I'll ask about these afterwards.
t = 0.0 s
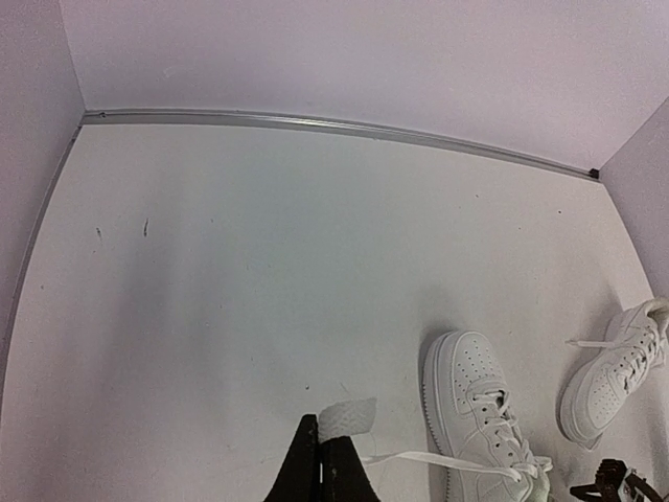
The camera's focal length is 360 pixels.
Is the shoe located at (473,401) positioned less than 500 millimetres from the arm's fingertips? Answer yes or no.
Yes
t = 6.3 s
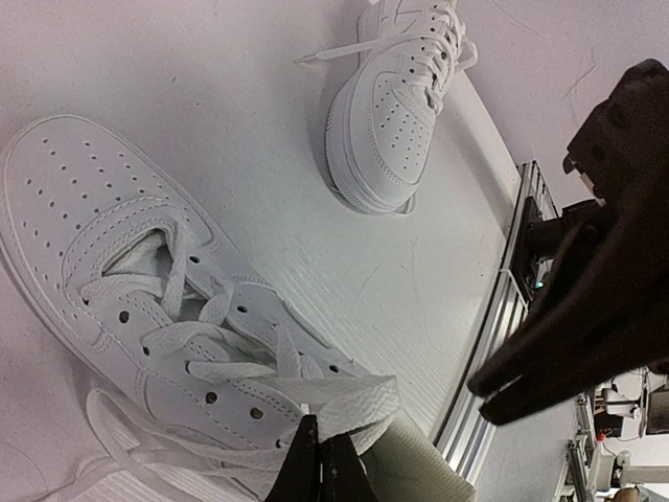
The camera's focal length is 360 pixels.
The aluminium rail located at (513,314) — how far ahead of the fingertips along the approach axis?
288 millimetres.
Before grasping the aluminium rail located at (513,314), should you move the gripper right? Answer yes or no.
Yes
